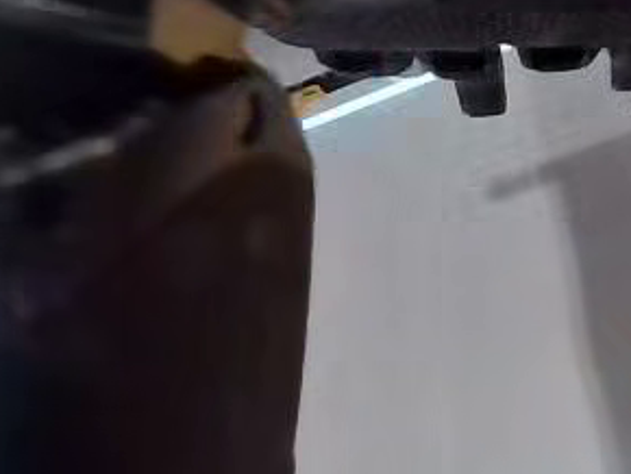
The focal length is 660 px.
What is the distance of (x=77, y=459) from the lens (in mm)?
54

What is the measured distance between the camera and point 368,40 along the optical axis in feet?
0.230

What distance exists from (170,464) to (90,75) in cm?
3.3

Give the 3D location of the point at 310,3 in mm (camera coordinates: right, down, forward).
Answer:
(-1, -22, 63)

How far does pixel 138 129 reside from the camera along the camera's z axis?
2.19 inches

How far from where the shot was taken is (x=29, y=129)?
0.054 m

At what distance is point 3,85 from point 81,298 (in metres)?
0.017

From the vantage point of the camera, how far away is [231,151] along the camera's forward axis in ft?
0.207

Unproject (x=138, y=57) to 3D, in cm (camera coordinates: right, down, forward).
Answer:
(-1.5, -1.5, 5.8)

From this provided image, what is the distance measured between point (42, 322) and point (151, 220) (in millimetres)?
11

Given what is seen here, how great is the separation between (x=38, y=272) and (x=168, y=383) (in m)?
0.014

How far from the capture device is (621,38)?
0.218 feet

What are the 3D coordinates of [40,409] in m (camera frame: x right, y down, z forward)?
(-0.019, 0.012, 0.053)

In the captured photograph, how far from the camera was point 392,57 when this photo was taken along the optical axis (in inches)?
3.56

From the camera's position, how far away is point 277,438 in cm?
7.7

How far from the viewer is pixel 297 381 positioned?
0.259ft
